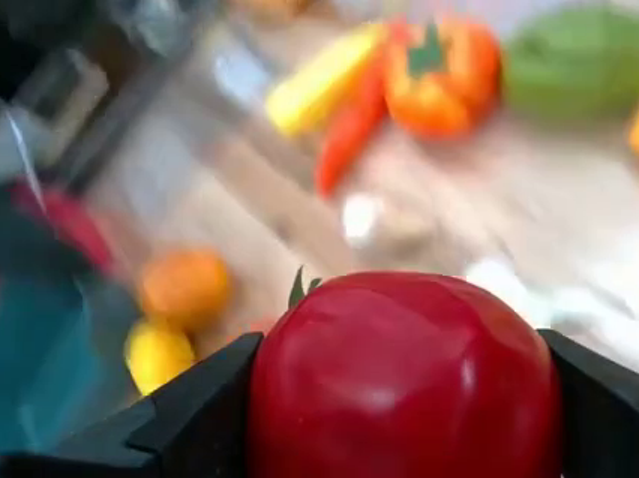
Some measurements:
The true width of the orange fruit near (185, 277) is 7.3 cm.
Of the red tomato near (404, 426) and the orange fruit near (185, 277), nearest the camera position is the red tomato.
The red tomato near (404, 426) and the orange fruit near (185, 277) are 34.1 cm apart.
